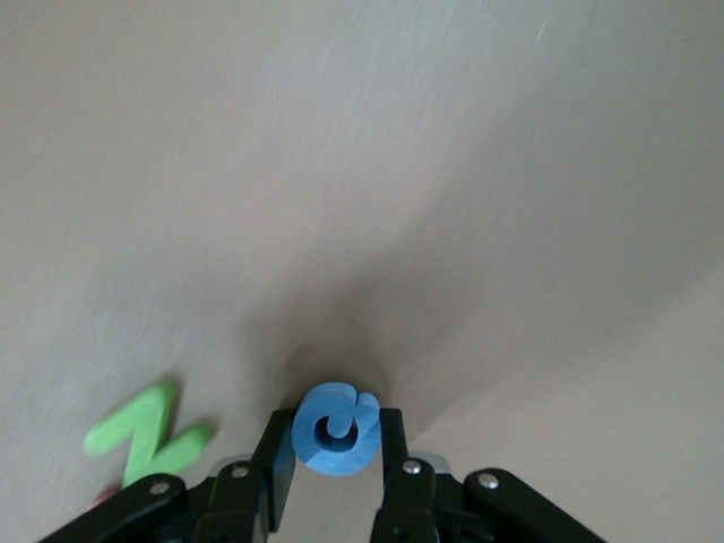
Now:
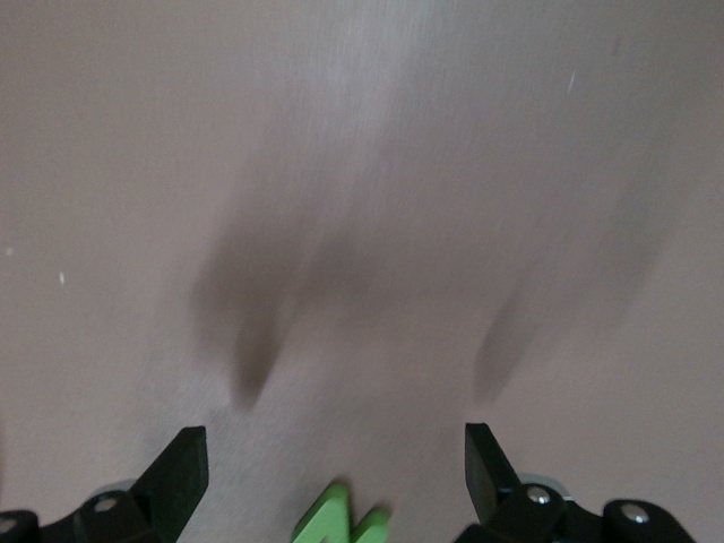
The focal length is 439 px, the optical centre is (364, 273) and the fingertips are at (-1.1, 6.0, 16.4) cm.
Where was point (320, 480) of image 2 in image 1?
[150, 369]
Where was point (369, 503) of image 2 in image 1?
[196, 413]
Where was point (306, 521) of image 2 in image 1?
[118, 411]
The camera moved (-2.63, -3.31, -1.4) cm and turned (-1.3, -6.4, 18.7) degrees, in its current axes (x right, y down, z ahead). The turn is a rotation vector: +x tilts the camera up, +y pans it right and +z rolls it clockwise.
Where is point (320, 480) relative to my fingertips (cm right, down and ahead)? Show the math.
Match in image 1: (150, 369)
Lens distortion: small
With the camera's turn undone = (150, 369) rotated by (1.3, 6.4, -18.7) degrees = (246, 408)
Disparity in x = 246 − 320 = -74 px
Pixels from centre = 246 − 364 = -118 px
Depth = (focal length × move right − pixels from centre × move ahead) / disparity = (439 × (-2.63) − (-118) × (-1.4)) / (-74) = (-1154.57 − 165.2) / (-74) = -1319.77 / (-74) = 17.8 cm
Right of the camera = (x − centre x) × depth / focal length = (320 − 364) × 17.8 / 439 = -1.8 cm
Down from the camera = (y − centre y) × depth / focal length = (480 − 273) × 17.8 / 439 = 8.4 cm
Offset = (right, down, depth) − fingertips = (-1.8, 8.4, 17.8) − (-1.1, 6.0, 16.4) = (-0.7, 2.4, 1.4) cm
Between the fingers? no
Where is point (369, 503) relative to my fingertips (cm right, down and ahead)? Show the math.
Match in image 1: (196, 413)
Lens distortion: small
With the camera's turn undone = (196, 413) rotated by (1.3, 6.4, -18.7) degrees = (300, 435)
Disparity in x = 300 − 369 = -69 px
Pixels from centre = 300 − 364 = -64 px
Depth = (focal length × move right − pixels from centre × move ahead) / disparity = (439 × (-2.63) − (-64) × (-1.4)) / (-69) = (-1154.57 − 89.6) / (-69) = -1244.17 / (-69) = 18.0 cm
Right of the camera = (x − centre x) × depth / focal length = (369 − 364) × 18.0 / 439 = 0.2 cm
Down from the camera = (y − centre y) × depth / focal length = (503 − 273) × 18.0 / 439 = 9.4 cm
Offset = (right, down, depth) − fingertips = (0.2, 9.4, 18.0) − (-1.1, 6.0, 16.4) = (1.3, 3.4, 1.6) cm
Between the fingers? no
